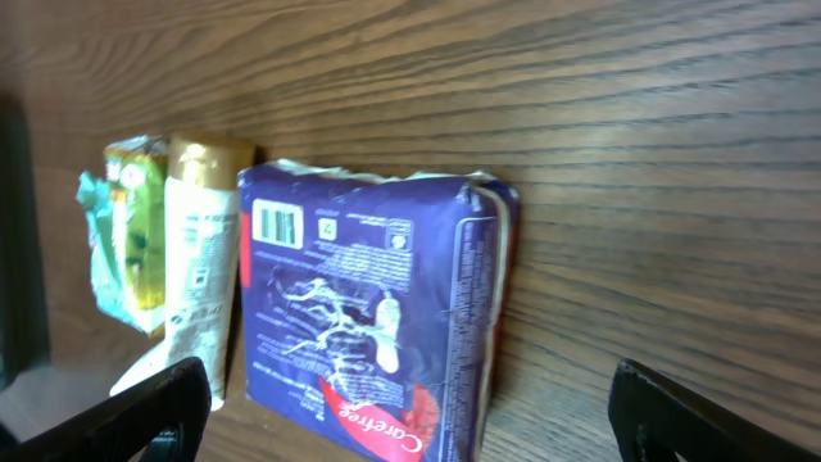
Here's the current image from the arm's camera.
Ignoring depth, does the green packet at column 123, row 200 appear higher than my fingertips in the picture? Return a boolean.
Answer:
true
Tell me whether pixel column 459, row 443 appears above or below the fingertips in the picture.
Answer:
below
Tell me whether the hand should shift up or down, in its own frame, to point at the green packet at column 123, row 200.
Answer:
down
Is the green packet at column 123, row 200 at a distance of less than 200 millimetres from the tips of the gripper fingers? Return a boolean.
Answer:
false
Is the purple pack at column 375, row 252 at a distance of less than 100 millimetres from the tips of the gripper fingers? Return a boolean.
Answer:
true
